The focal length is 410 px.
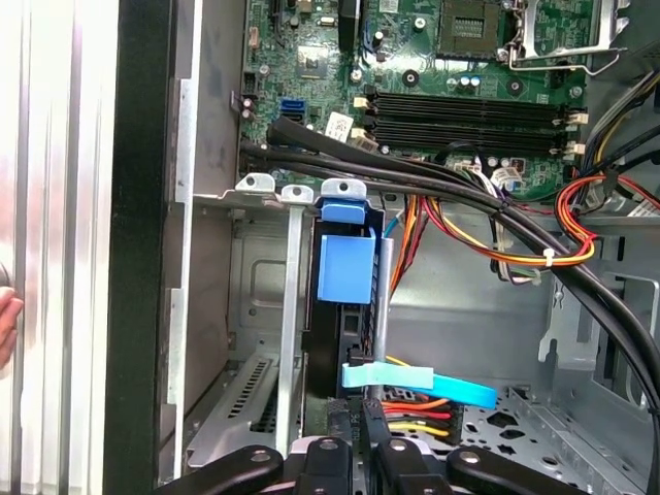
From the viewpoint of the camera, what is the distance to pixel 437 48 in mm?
290

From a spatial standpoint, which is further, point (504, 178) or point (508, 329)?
point (508, 329)

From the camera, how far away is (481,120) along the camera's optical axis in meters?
0.288

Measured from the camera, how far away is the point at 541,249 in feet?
0.741

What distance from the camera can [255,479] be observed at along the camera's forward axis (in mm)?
98

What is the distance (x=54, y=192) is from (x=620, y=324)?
0.393 meters

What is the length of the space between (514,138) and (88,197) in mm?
327

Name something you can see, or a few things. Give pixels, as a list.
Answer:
- light blue data cable (413, 382)

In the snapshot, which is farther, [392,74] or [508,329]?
[508,329]

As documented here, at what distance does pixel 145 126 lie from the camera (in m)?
0.143

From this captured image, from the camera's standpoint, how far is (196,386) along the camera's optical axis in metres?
0.229

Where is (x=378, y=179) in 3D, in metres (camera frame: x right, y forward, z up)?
(0.028, 0.231, 0.041)

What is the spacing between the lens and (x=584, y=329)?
0.852ft

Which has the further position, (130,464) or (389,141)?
(389,141)

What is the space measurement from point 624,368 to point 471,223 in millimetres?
152

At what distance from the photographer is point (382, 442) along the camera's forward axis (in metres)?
0.116

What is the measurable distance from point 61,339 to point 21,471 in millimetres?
117

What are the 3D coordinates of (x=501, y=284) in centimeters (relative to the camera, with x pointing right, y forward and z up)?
(13.5, 32.0, -2.6)
